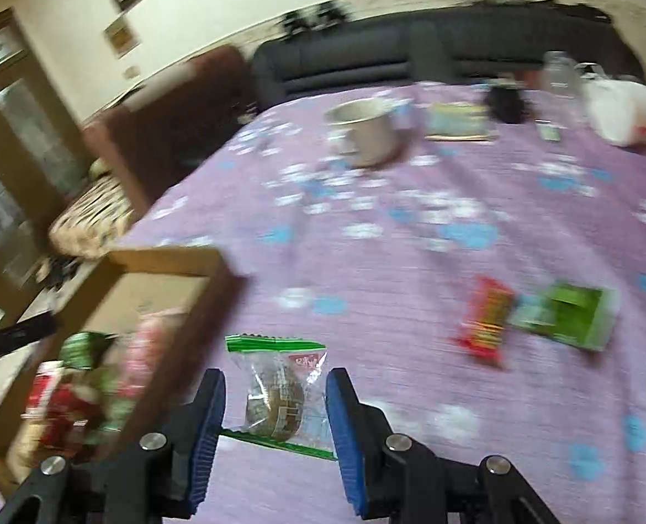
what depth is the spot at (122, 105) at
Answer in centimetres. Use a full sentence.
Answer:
The z-distance from the camera to the spot at (122, 105) is 110.7 cm.
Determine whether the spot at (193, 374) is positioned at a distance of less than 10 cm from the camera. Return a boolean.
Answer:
False
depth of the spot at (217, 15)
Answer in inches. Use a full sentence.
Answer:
From the lens, the spot at (217, 15) is about 59.4 in away.
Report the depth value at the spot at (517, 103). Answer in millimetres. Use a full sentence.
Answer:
The distance from the camera to the spot at (517, 103) is 377 mm.
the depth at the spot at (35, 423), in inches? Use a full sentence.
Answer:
The distance between the lens and the spot at (35, 423) is 8.3 in.
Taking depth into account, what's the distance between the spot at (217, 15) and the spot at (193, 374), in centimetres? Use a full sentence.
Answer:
In the real scene, the spot at (217, 15) and the spot at (193, 374) are separated by 203.1 cm, point to point.
